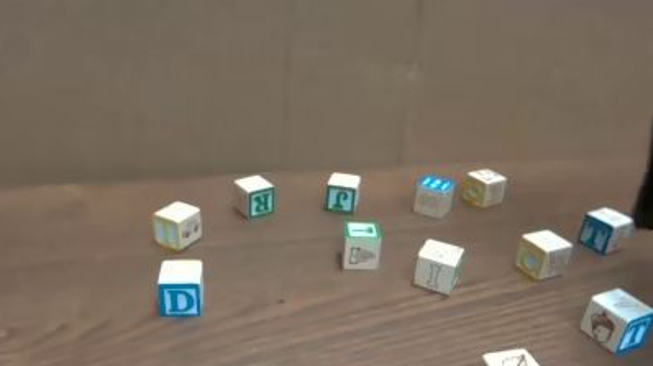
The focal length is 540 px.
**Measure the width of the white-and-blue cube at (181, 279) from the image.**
3.1 centimeters

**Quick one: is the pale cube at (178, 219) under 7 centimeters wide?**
Yes

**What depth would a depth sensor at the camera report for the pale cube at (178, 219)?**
45.7 centimeters

